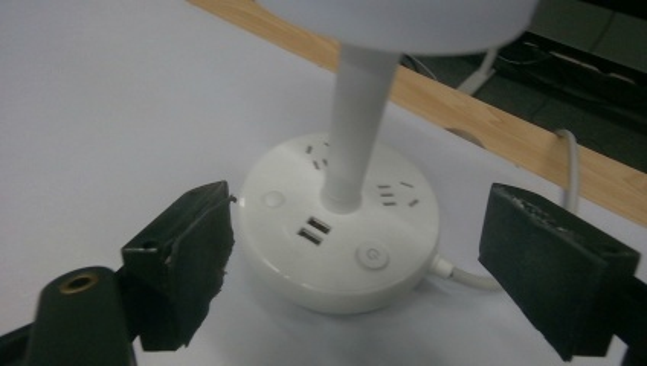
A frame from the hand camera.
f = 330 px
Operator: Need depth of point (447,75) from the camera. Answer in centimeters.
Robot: 159.5 cm
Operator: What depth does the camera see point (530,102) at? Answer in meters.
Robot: 1.468 m
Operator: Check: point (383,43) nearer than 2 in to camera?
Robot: no
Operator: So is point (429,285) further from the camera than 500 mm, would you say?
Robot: no
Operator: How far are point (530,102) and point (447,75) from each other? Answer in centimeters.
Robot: 38.2 cm
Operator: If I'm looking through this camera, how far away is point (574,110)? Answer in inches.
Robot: 57.2 in
